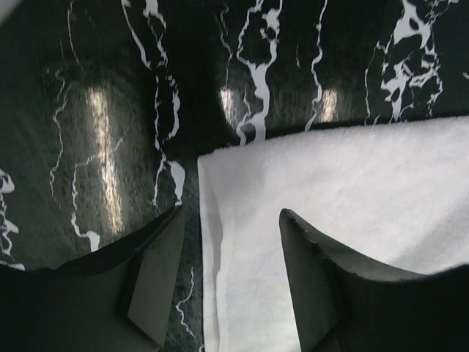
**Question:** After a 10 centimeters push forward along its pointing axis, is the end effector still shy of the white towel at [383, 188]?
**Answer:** No.

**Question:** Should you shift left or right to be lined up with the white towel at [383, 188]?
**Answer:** Right.

